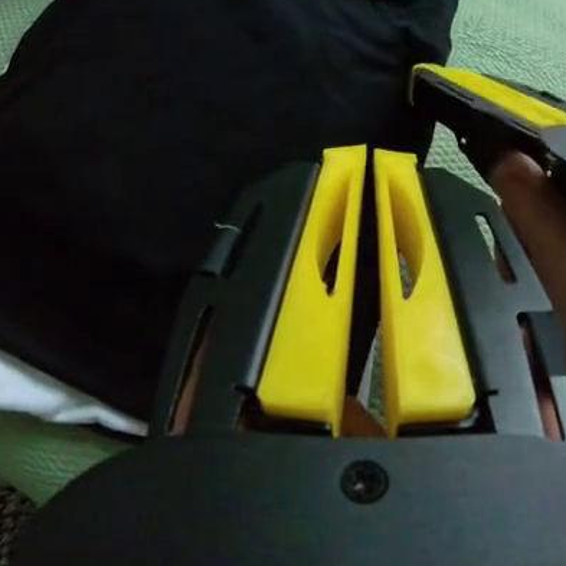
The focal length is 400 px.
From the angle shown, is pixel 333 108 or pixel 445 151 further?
pixel 445 151

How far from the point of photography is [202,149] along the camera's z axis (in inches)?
8.06

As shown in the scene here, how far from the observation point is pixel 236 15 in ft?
0.678

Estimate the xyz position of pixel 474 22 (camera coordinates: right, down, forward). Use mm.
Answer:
(180, -247, 300)

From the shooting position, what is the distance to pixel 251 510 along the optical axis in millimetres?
55

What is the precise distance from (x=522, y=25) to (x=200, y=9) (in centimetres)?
33.6

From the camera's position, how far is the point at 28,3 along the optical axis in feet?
0.834

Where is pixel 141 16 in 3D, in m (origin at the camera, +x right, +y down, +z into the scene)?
(-0.090, -0.146, 0.196)

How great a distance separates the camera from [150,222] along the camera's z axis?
0.657ft

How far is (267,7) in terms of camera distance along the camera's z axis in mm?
209

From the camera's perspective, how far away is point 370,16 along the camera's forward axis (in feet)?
0.739

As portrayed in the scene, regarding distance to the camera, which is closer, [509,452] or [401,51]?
[509,452]

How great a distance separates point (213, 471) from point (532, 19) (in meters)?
0.484

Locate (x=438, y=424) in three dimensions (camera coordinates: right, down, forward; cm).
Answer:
(2.6, 2.6, 6.7)

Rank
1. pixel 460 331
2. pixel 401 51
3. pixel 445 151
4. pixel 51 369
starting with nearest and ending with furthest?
pixel 460 331 → pixel 51 369 → pixel 401 51 → pixel 445 151

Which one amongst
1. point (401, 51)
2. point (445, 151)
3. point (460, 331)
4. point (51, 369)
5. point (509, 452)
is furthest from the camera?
point (445, 151)

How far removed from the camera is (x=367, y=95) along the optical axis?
0.221 m

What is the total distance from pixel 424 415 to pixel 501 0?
45.7 centimetres

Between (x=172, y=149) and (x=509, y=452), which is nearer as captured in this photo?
(x=509, y=452)

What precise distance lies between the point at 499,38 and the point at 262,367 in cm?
39.0

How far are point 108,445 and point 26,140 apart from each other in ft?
0.554

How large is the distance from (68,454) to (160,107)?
0.205 meters

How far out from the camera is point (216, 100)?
205 millimetres
